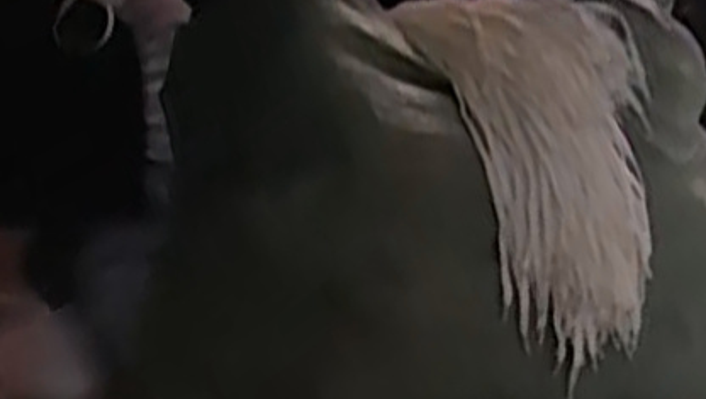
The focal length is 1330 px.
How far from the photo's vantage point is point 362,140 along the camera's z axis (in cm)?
136.0

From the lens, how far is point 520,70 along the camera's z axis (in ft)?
4.652

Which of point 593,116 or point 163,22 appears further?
point 163,22

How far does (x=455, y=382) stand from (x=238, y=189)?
0.983 ft

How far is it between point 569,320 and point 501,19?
34.8 centimetres

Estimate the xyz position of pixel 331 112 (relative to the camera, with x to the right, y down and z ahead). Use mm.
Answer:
(-22, -88, 1360)

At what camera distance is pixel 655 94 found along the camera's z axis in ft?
4.764

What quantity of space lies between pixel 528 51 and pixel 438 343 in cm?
33.0

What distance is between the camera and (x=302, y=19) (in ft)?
4.660

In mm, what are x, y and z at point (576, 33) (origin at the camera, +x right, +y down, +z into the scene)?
(239, -178, 1451)

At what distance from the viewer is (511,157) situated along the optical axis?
138.4 cm

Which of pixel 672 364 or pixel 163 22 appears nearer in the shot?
pixel 672 364

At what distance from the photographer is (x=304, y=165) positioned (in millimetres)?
1337

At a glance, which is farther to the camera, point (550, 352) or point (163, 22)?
point (163, 22)

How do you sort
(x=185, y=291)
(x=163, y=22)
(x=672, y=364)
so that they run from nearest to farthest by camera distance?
1. (x=185, y=291)
2. (x=672, y=364)
3. (x=163, y=22)

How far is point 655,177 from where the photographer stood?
144.7 centimetres

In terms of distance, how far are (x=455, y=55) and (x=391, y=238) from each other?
21.7cm

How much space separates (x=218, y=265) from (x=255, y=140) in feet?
0.433

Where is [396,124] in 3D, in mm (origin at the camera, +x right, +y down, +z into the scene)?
(44, -76, 1370)

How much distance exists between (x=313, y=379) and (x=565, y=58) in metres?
0.433

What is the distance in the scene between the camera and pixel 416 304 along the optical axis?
134.9cm

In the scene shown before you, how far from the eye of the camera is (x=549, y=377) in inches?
54.19

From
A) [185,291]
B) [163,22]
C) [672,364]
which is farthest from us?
[163,22]
